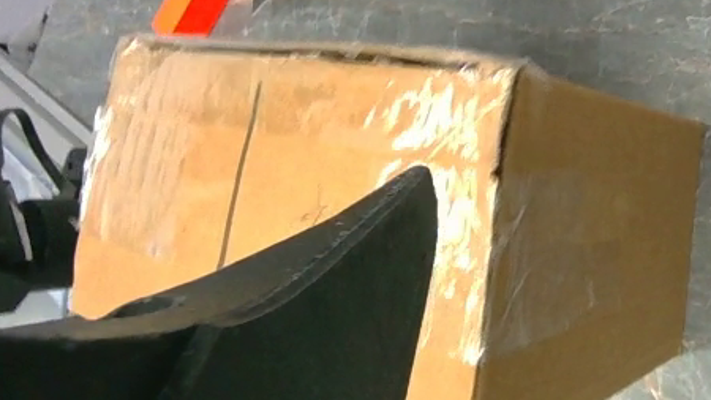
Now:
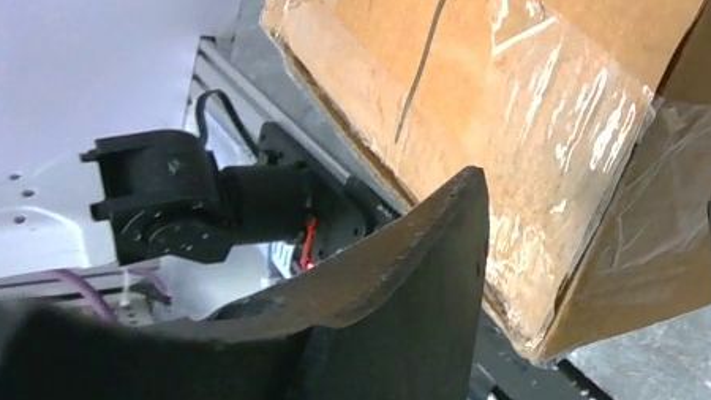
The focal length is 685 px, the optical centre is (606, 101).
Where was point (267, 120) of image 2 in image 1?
[77, 146]
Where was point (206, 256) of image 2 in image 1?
out of view
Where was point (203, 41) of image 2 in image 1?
out of view
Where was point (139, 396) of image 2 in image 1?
on the gripper
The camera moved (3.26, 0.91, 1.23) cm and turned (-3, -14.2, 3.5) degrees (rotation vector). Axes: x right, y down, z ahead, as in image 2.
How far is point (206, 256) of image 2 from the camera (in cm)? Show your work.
Match in image 1: out of view, so can't triangulate
Estimated depth ≈ 48.8 cm
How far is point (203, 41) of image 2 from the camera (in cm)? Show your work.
Match in image 1: out of view, so can't triangulate
Estimated depth ≈ 75.6 cm
